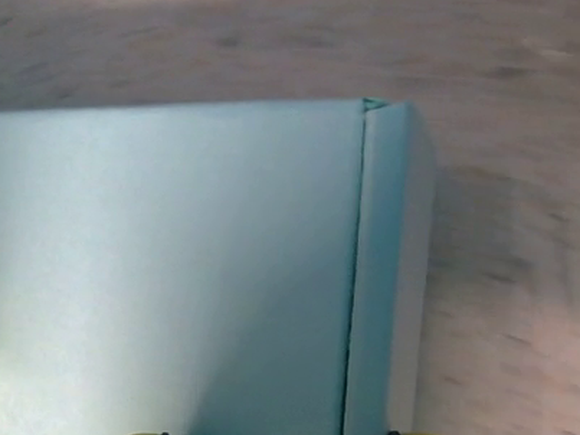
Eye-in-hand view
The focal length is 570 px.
Query: camera to point (527, 151) distance pls
Report lengths in centimeters. Tell me briefly.
Result: Close to 14.0 centimetres.
Query: camera to point (246, 280) distance pls
Report lengths in centimeters. Tell me briefly.
Result: Close to 9.3 centimetres.
Query: camera to point (170, 308) distance pls
Report lengths in centimeters. Tell me briefly.
Result: Close to 9.8 centimetres.
Query: camera to point (249, 133) distance pls
Report lengths in centimeters. Tell me briefly.
Result: Close to 9.5 centimetres.
Query: camera to point (428, 105) distance pls
Report lengths in centimeters. Tell me briefly.
Result: Close to 14.6 centimetres.
Query: camera to point (170, 293) distance pls
Report lengths in centimeters. Tell me briefly.
Result: Close to 9.8 centimetres.
